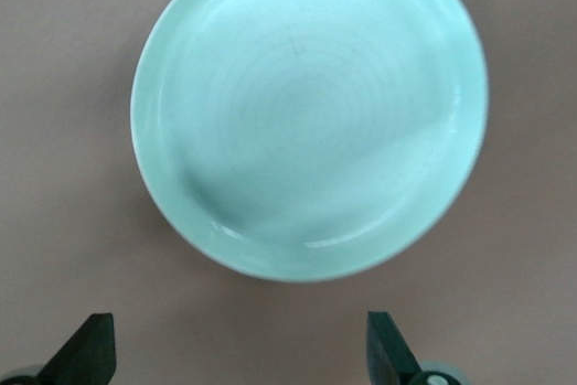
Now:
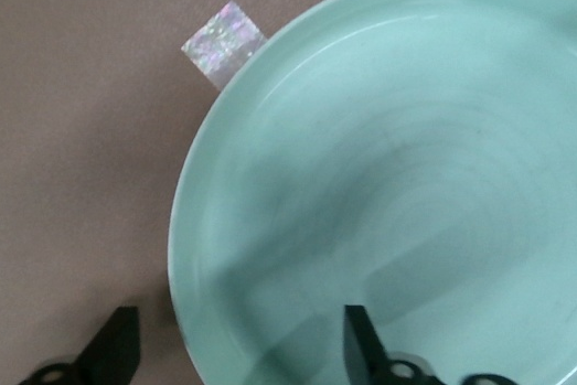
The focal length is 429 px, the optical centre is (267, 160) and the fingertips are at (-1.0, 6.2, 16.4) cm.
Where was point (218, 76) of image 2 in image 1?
out of view
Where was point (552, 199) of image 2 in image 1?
[392, 105]
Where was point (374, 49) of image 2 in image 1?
out of view
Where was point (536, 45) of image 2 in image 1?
out of view
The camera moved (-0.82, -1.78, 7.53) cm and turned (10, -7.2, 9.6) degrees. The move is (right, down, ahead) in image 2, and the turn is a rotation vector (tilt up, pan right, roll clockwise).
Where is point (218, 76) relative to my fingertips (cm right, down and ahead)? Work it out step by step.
In image 1: out of view, so can't triangulate
Estimated depth ≈ 14.6 cm
Right of the camera = (x − centre x) × depth ÷ focal length = (218 − 267) × 14.6 ÷ 429 = -1.7 cm
Down from the camera = (y − centre y) × depth ÷ focal length = (76 − 160) × 14.6 ÷ 429 = -2.9 cm
Offset = (right, down, depth) − fingertips = (-1.7, -2.9, 14.6) − (-1.0, 6.2, 16.4) = (-0.7, -9.1, -1.8) cm
Is that point where the fingertips would close? no
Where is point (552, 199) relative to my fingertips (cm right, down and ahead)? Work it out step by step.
In image 1: (392, 105)
Lens distortion: small
Without the rotation = (392, 105) rotated by (-10, 7.2, -9.6) degrees = (446, 154)
Shift in x = 446 − 552 = -106 px
Pixels from centre = 446 − 267 = 179 px
Depth = (focal length × move right − pixels from centre × move ahead) ÷ shift = (429 × (-0.82) − 179 × 7.53) ÷ (-106) = (-351.78 − 1347.87) ÷ (-106) = -1699.65 ÷ (-106) = 16.0 cm
Right of the camera ≈ 10.8 cm
Down from the camera ≈ 1.5 cm
Offset = (right, down, depth) − fingertips = (10.8, 1.5, 16.0) − (-1.0, 6.2, 16.4) = (11.8, -4.7, -0.4) cm
Is that point where the fingertips would close? no
